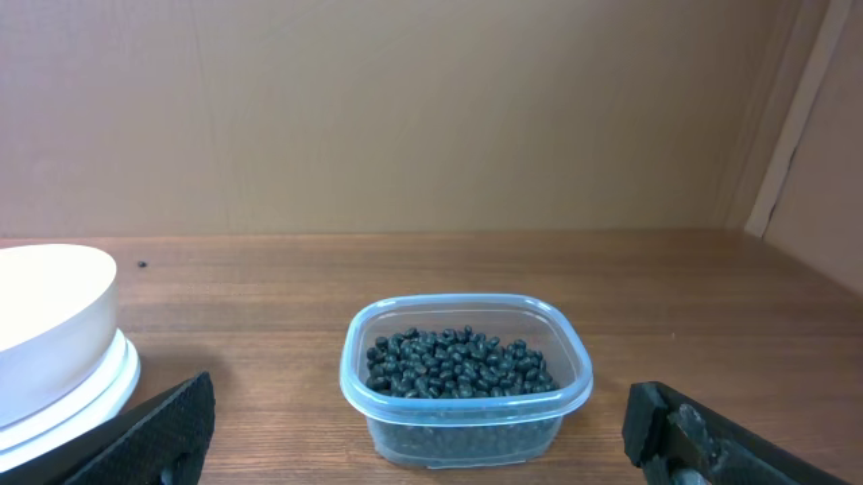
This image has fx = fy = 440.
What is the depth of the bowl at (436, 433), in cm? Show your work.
Real size: about 15.4 cm
Opposite edges: (340, 380), (592, 380)
Apparent size = 592 - 340 = 252 px
Distance = focal length * real size / apparent size = 440 * 15.4 / 252 = 26.9 cm
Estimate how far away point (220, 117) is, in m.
0.56
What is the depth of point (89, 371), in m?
0.30
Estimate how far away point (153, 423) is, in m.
0.07
